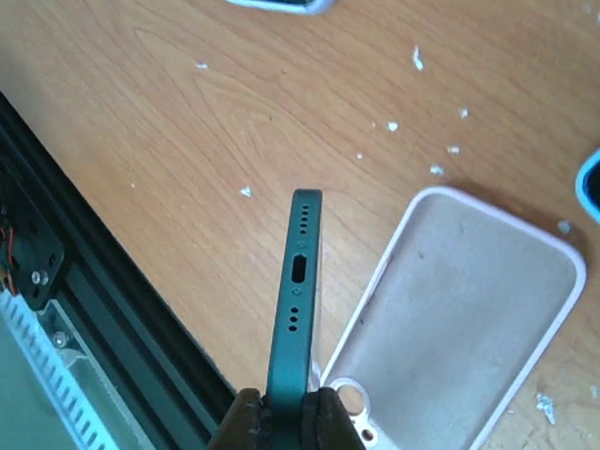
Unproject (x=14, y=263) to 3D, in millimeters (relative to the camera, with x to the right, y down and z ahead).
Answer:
(-228, 31, 393)

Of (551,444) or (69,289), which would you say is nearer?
(551,444)

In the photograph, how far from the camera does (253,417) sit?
0.075 metres

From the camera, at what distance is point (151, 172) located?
1.067ft

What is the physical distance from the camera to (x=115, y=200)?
34.5cm

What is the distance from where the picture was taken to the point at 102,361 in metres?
0.355

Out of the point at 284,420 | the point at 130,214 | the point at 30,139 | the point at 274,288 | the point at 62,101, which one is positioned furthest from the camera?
the point at 30,139

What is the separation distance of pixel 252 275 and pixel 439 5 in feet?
0.543

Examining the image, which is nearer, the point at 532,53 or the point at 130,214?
the point at 532,53

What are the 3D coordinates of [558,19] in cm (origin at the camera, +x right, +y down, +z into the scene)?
(10.2, -8.1, 20.4)

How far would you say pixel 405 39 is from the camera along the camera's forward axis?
23.5cm

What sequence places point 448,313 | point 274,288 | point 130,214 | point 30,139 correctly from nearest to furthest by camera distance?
point 448,313 < point 274,288 < point 130,214 < point 30,139

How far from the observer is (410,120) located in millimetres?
236

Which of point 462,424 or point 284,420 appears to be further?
point 462,424

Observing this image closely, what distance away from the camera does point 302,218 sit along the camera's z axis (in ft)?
0.407

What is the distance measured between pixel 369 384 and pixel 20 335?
312 millimetres

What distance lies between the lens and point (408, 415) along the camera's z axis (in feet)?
0.788

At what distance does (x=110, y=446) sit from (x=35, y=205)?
0.613 feet

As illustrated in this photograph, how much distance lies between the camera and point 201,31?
29.9 centimetres

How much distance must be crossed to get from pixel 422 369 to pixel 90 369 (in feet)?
0.809

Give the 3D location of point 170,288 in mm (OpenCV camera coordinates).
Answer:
(-83, 41, 321)

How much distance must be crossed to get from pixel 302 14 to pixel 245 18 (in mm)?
37

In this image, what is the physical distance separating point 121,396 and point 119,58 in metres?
0.232
